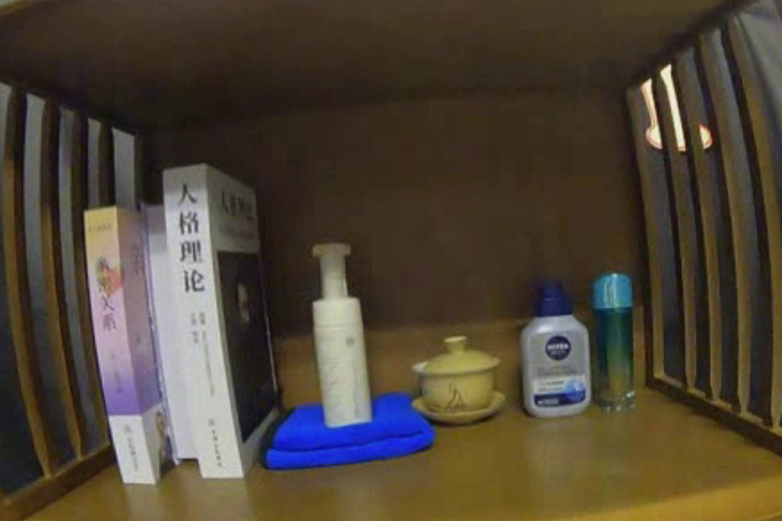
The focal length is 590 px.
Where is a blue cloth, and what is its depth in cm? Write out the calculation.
Pixel: (308, 443)
Edges: (273, 441), (426, 421)
Size in pixels = sqrt((426 - 273)**2 + (441 - 421)**2) = 154 px
Actual size ~ 12.2 cm
Distance from the camera = focal length * actual size / size in pixels = 590 * 12.2 / 154 = 46.7 cm
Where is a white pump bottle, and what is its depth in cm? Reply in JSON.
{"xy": [340, 353], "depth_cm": 49.8}
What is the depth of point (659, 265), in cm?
56.6
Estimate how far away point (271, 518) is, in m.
0.345
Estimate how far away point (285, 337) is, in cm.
59.9
